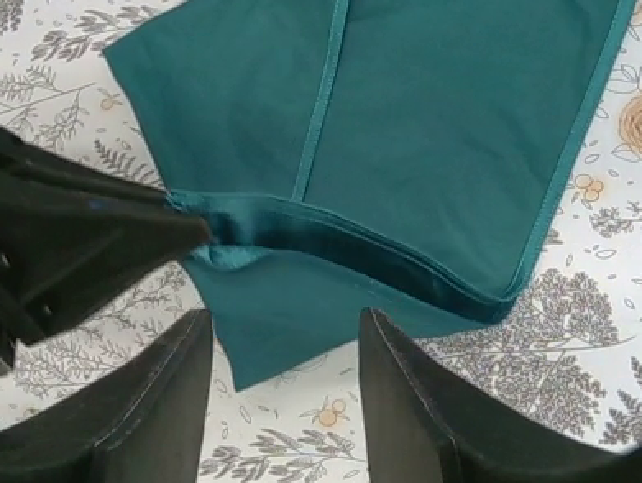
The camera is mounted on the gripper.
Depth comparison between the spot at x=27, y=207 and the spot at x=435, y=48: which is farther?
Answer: Probably the spot at x=435, y=48.
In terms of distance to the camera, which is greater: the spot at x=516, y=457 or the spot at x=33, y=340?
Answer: Farther: the spot at x=33, y=340
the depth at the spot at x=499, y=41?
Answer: Roughly 15.8 inches.
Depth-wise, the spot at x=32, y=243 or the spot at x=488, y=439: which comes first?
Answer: Closer: the spot at x=488, y=439
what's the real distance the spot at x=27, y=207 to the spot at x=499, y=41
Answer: Best guess: 11.8 inches.
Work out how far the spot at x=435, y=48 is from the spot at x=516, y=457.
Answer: Somewhere around 14.7 inches.
